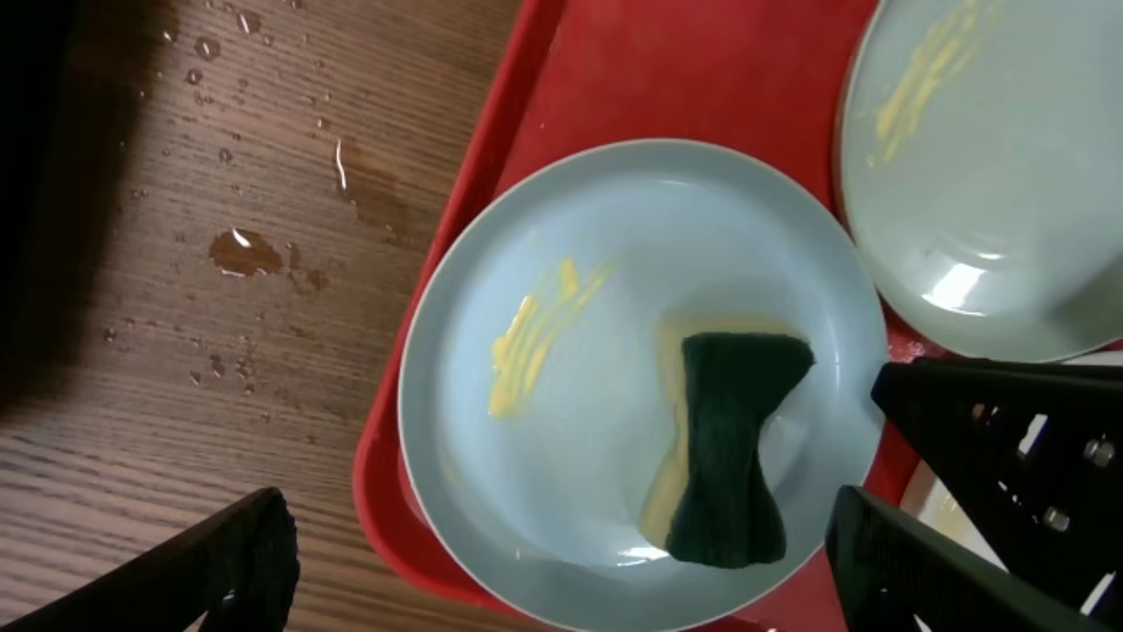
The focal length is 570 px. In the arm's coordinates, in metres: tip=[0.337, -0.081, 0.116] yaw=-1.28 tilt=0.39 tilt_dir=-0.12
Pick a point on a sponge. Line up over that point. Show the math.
Sponge: at (711, 520)
Where the gripper would land: (504, 373)
Gap right in the image ~ 0.072 m
Gap up in the image ~ -0.049 m
Image right, in the arm's axes = (cos(yaw), sin(yaw)) = (cos(-1.28), sin(-1.28)) = (0.287, -0.958)
Image up, in the arm's axes = (-sin(yaw), cos(yaw)) = (0.958, 0.287)
Move = gap right * image right + gap up * image up = 0.072 * (0.287, -0.958) + (-0.049) * (0.958, 0.287) = (-0.026, -0.083) m
New position = tip + move = (0.337, -0.081) + (-0.026, -0.083) = (0.311, -0.164) m
Length of the move = sqrt((-0.026)**2 + (-0.083)**2) = 0.087 m
Lined up already (within 0.02 m)? 0.087 >= 0.02, so no
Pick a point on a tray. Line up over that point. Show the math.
Tray: at (715, 71)
Where the gripper would land: (504, 373)
Gap right in the image ~ 0.079 m
Gap up in the image ~ 0.115 m
Image right, in the arm's axes = (cos(yaw), sin(yaw)) = (cos(-1.28), sin(-1.28)) = (0.287, -0.958)
Image up, in the arm's axes = (-sin(yaw), cos(yaw)) = (0.958, 0.287)
Move = gap right * image right + gap up * image up = 0.079 * (0.287, -0.958) + 0.115 * (0.958, 0.287) = (0.133, -0.043) m
New position = tip + move = (0.337, -0.081) + (0.133, -0.043) = (0.470, -0.124) m
Length of the move = sqrt(0.133**2 + (-0.043)**2) = 0.140 m
Lined up already (within 0.02 m)? 0.140 >= 0.02, so no
